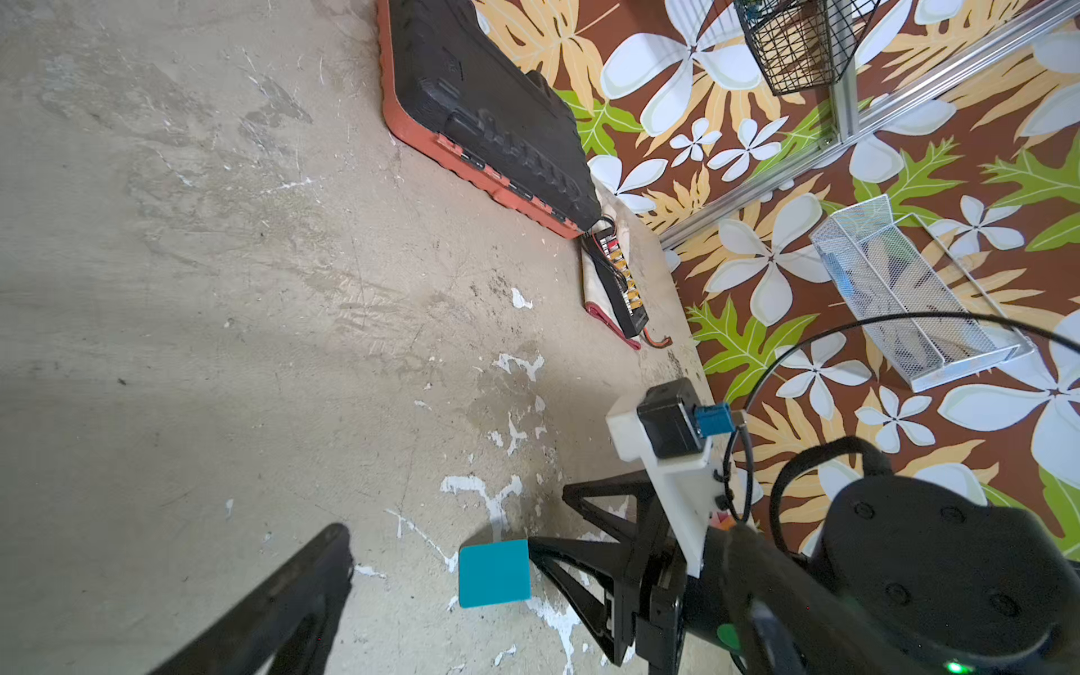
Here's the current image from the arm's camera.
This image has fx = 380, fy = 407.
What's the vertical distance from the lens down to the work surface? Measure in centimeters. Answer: Approx. 20.8 cm
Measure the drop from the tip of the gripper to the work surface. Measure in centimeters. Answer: Approx. 13.6 cm
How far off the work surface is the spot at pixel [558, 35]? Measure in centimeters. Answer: Approx. 8.5 cm
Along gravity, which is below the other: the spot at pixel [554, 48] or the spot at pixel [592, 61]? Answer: The spot at pixel [554, 48]
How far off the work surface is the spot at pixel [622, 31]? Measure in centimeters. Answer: Approx. 15.0 cm
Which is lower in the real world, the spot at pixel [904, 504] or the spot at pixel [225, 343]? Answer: The spot at pixel [225, 343]
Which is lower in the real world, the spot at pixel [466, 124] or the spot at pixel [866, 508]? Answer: The spot at pixel [466, 124]
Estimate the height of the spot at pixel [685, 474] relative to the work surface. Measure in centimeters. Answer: Approx. 12.7 cm
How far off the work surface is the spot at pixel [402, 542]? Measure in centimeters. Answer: Approx. 0.0 cm
